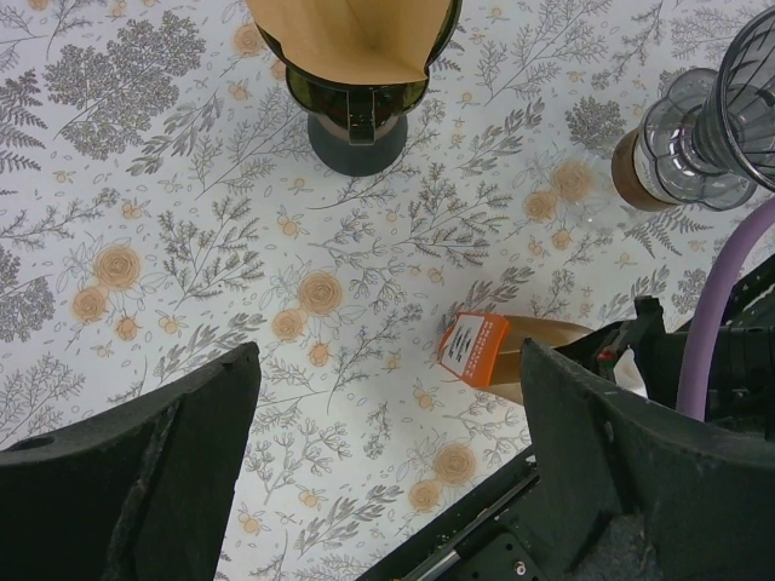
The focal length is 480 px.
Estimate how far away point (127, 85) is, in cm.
42.4
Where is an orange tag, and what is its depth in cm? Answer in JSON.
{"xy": [469, 347], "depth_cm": 34.1}
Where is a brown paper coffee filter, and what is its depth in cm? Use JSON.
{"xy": [343, 41], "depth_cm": 26.0}
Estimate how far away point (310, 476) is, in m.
0.43
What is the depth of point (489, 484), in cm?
44.9
